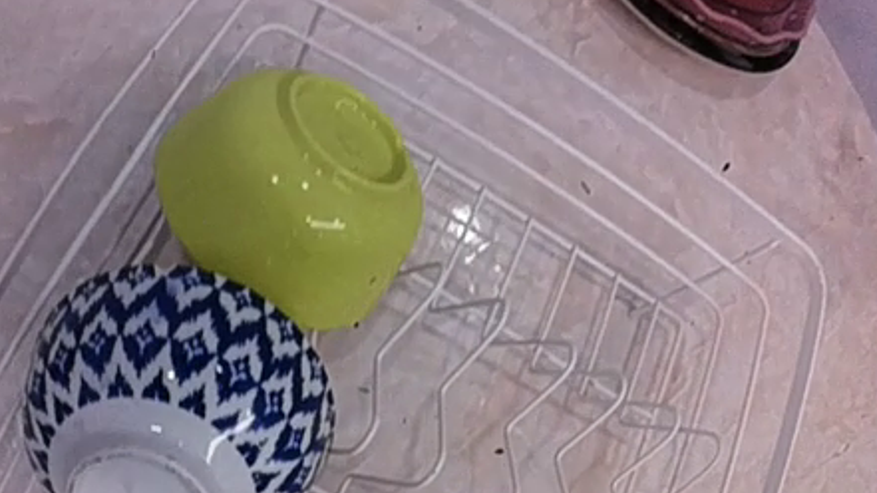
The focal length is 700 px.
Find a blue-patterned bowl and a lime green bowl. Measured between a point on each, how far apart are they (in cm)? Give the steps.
Blue-patterned bowl: at (177, 414), depth: about 19.9 cm
Lime green bowl: at (289, 183), depth: about 23.2 cm
Gap in the image plane: about 7.8 cm
Depth gap = 23.2 - 19.9 = 3.3 cm
Distance = sqrt(gap in the image plane^2 + depth gap^2) = sqrt(7.8^2 + 3.3^2) = 8.5 cm
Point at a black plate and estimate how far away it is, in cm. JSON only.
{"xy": [661, 16], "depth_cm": 40.9}
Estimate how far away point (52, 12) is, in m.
0.34
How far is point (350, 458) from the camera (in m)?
0.33
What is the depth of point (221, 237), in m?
0.24
